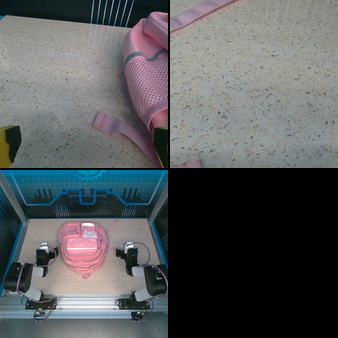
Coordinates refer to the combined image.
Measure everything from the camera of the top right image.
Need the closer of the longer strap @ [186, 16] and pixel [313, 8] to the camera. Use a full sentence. The longer strap @ [186, 16] and pixel [313, 8] differ in depth, and the closer of them is the longer strap @ [186, 16].
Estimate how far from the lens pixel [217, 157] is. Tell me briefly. The scene depth at pixel [217, 157] is 18.3cm.
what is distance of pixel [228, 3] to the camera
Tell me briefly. The z-distance from the camera to pixel [228, 3] is 36.8cm.
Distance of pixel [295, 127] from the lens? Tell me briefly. The scene depth at pixel [295, 127] is 21.2cm.
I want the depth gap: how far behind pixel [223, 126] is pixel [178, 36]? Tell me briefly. Relative to pixel [223, 126], pixel [178, 36] is further back by 9.1cm.
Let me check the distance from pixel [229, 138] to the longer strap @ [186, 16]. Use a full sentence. As the crow flies, pixel [229, 138] to the longer strap @ [186, 16] is 20.4cm.
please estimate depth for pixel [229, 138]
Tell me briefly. The estimated depth of pixel [229, 138] from the camera is 19.7cm.
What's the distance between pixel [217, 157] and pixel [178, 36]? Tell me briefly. The distance of pixel [217, 157] from pixel [178, 36] is about 17.3cm.
